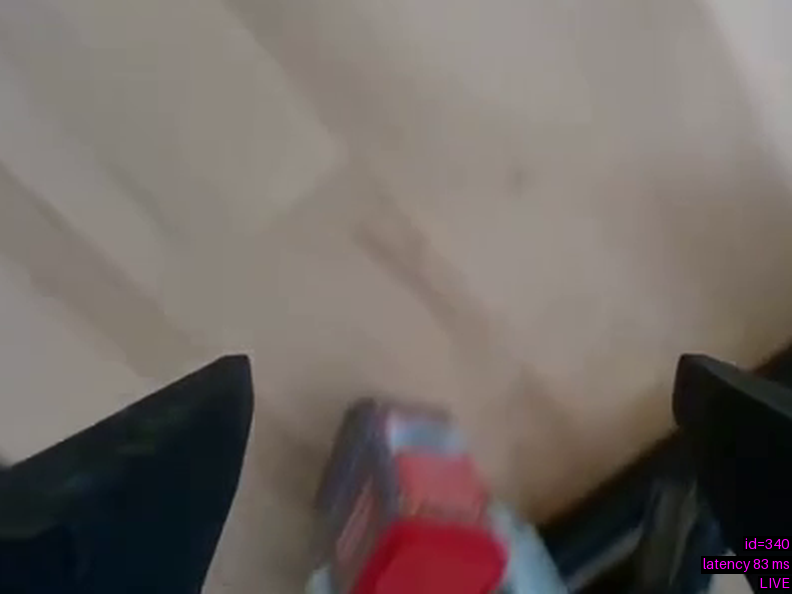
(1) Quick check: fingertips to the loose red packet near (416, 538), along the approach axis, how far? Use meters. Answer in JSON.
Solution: {"estimate_m": 0.077}
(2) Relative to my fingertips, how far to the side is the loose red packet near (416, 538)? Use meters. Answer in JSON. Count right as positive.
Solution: {"right_m": -0.009}
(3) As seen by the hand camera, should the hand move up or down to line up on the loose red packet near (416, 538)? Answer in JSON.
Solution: {"estimate": "down"}
